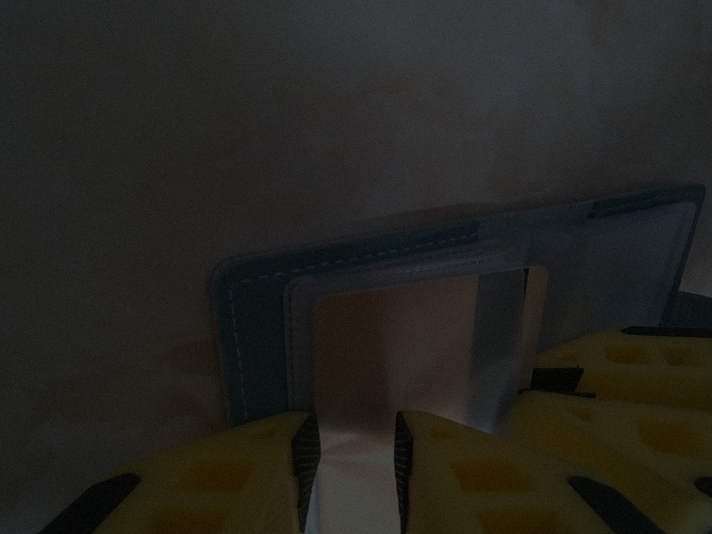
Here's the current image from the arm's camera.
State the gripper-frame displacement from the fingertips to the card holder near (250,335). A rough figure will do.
Left by 19 mm, up by 26 mm and back by 3 mm

